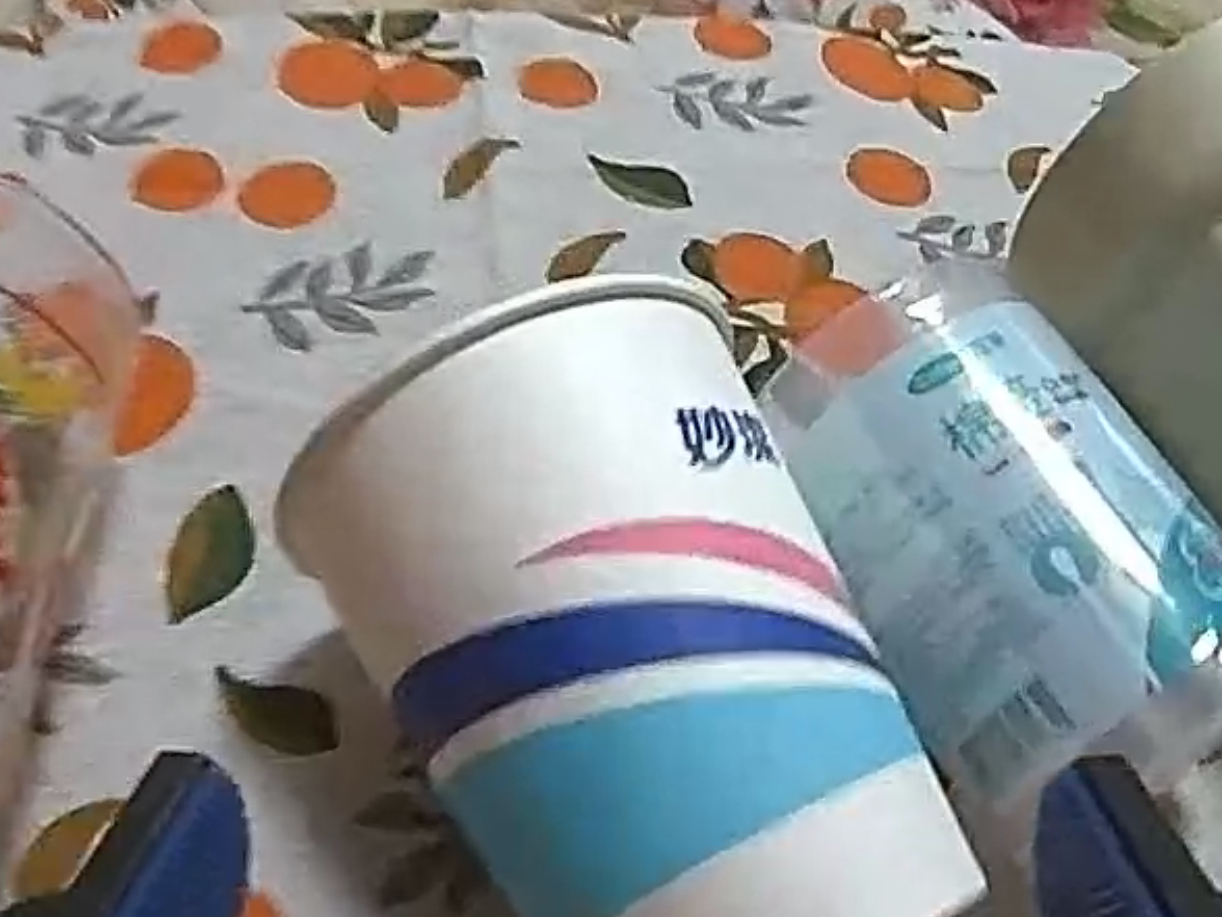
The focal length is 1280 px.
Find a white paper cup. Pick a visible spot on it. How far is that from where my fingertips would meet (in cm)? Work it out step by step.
Where the fingertips would meet: at (647, 767), depth ≈ 13.1 cm
White paper cup: at (560, 541), depth ≈ 14.0 cm
Forward = object depth - fingertip depth = 14.0 - 13.1 = 0.9 cm
Right of the fingertips ≈ -1.0 cm
Down from the fingertips ≈ -2.3 cm
Straight-line distance = √(forward² + right² + down²) = √(0.9² + (-1.0)² + (-2.3)²) = 2.7 cm
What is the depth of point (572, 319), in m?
0.152
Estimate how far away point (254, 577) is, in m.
0.198
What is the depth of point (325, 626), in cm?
19.5
